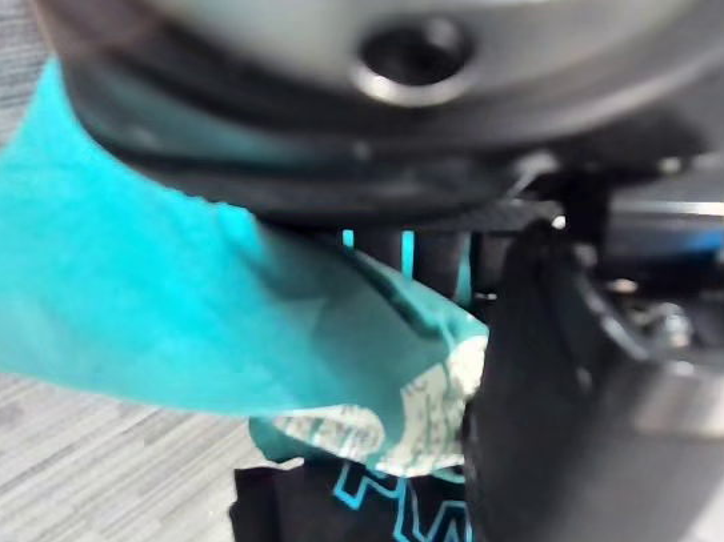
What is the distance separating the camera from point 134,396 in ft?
0.301

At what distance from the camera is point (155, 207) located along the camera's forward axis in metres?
0.094

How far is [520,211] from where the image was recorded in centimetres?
6.6

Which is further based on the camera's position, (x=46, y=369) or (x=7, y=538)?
(x=7, y=538)

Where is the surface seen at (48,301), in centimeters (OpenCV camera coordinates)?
(-6.6, 0.7, 9.0)

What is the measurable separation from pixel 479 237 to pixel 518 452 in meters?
0.054

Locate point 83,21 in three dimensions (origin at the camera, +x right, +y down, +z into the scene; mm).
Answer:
(-31, -28, 48)

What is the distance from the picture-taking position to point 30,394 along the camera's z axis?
703 mm

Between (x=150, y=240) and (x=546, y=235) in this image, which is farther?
(x=150, y=240)

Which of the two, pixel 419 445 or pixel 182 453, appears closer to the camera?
pixel 419 445

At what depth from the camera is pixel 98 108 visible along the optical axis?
55 mm

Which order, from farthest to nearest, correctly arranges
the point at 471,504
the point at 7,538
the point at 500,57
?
the point at 7,538, the point at 471,504, the point at 500,57

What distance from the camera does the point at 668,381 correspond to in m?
0.038

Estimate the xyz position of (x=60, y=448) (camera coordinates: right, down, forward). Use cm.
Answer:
(-55.5, 32.9, 76.7)

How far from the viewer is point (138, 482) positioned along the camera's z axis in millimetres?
915

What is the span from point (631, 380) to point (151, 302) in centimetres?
8.9

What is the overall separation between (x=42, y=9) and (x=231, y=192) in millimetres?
29

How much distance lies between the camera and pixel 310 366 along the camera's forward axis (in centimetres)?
8.8

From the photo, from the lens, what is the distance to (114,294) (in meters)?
0.090

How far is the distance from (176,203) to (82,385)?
0.151 ft

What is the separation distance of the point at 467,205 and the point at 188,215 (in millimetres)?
63

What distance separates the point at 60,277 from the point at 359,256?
6.4cm

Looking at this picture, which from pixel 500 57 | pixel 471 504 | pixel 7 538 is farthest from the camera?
pixel 7 538
